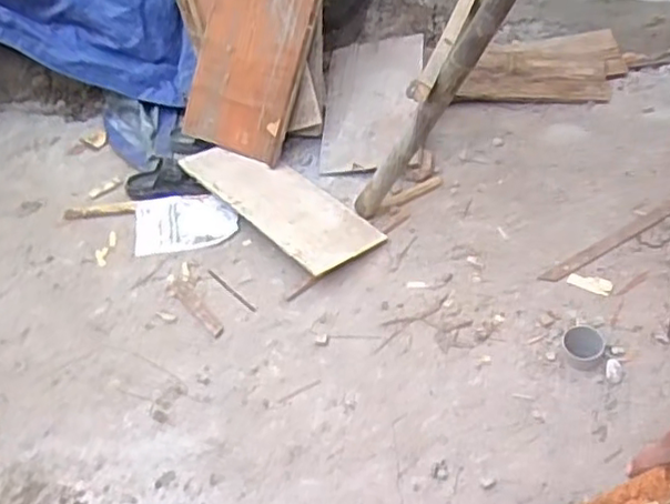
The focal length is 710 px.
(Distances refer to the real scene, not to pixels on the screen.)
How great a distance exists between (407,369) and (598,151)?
0.868 m

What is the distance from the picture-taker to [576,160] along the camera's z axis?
1.922 metres

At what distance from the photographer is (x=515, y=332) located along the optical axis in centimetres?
160.7

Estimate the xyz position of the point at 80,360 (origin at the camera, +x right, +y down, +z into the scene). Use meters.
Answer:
(-0.577, 0.248, 1.746)

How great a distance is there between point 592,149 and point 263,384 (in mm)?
1113

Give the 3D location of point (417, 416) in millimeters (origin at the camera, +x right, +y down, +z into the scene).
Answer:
(181, 355, 1529)

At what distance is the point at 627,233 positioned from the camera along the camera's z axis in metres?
1.754

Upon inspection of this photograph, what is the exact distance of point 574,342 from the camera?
1.542 meters

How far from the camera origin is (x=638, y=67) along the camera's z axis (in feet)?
7.189

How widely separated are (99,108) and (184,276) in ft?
2.595

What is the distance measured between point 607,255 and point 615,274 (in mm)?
67

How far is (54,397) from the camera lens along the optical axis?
1.690m

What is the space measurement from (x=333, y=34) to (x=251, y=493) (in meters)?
1.360

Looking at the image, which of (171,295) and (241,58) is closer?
(171,295)

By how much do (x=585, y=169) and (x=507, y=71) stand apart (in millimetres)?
486

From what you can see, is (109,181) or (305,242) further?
(109,181)

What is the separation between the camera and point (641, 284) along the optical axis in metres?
1.633

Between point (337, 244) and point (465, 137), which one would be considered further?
point (465, 137)

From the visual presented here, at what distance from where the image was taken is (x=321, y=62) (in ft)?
6.642

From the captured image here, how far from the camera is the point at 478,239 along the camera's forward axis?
1798 millimetres

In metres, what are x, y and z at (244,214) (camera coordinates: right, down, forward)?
(-0.230, -0.099, 1.901)
